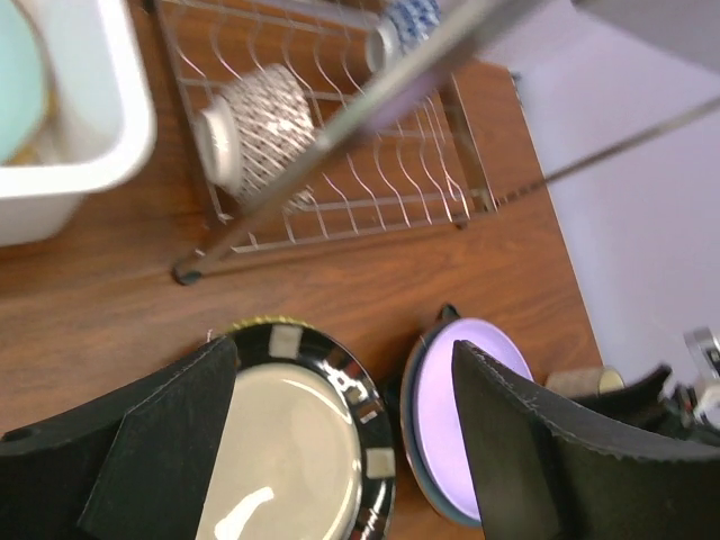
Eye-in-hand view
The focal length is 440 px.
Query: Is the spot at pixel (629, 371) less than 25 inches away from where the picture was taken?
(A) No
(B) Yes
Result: A
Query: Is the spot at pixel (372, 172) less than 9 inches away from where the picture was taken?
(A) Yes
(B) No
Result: B
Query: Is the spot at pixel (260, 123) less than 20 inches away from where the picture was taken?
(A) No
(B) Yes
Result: B
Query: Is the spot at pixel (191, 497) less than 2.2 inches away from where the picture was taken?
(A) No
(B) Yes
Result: A
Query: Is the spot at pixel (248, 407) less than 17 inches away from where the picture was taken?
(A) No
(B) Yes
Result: B
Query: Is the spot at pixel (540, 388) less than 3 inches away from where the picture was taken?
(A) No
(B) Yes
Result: A
